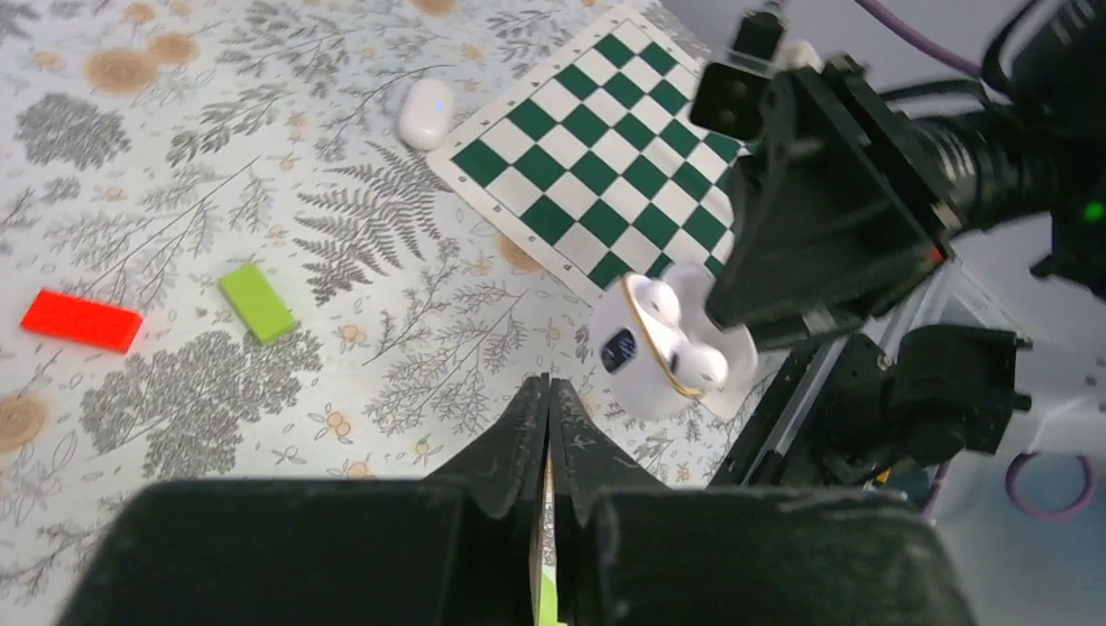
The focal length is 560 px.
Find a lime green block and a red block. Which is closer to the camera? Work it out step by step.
Lime green block: at (247, 290), depth ≈ 36.0 cm
Red block: at (63, 316), depth ≈ 32.0 cm
Comparison: 32.0 < 36.0
Closer: red block
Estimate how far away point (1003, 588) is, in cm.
49.4
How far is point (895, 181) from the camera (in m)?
0.217
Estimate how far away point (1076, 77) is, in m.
0.211
